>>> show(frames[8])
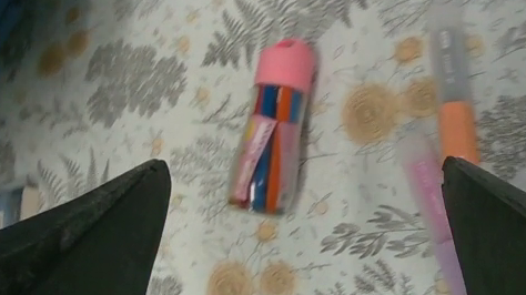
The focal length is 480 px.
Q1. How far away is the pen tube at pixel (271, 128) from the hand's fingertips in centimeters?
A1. 19.3 centimetres.

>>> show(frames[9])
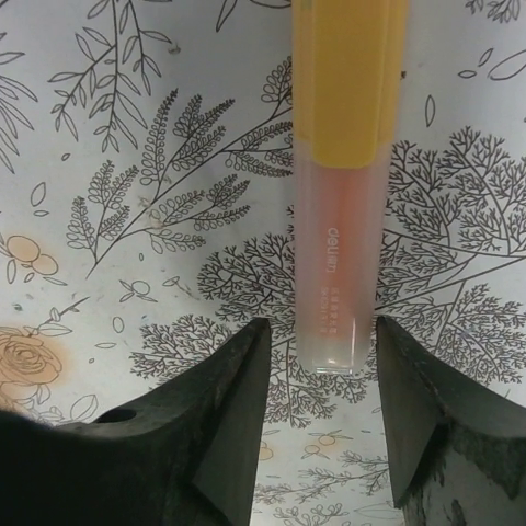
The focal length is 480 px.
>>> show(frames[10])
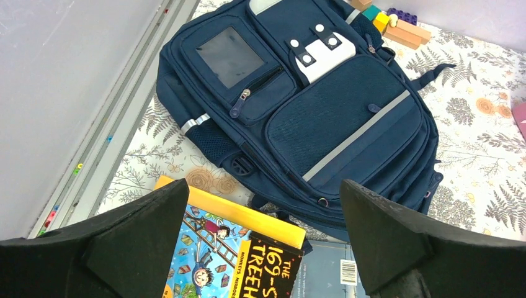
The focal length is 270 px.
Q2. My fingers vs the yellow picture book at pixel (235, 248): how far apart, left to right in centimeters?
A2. Left by 3.3 centimetres.

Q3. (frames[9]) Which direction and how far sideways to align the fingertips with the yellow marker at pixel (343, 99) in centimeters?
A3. Right by 0.5 centimetres.

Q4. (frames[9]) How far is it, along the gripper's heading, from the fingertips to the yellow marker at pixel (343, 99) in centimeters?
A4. 0.8 centimetres.

